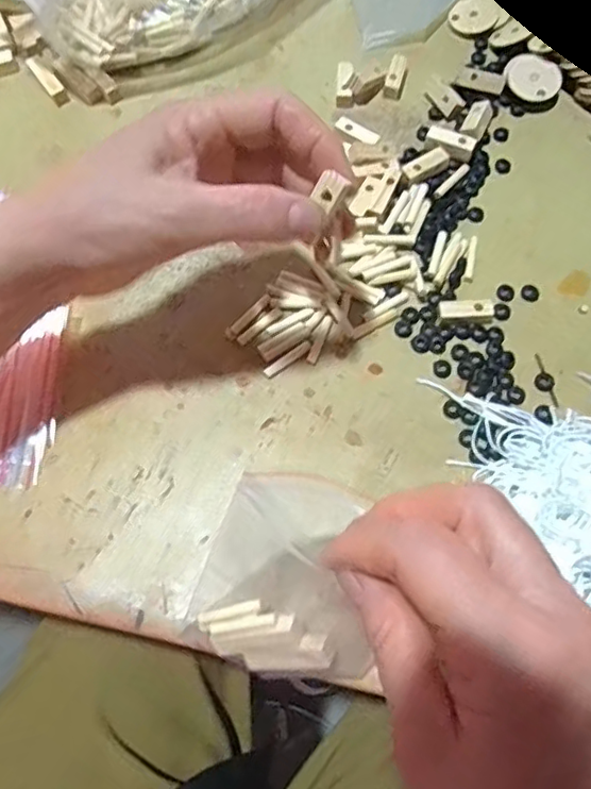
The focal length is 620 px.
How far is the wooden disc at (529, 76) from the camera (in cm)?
40.8
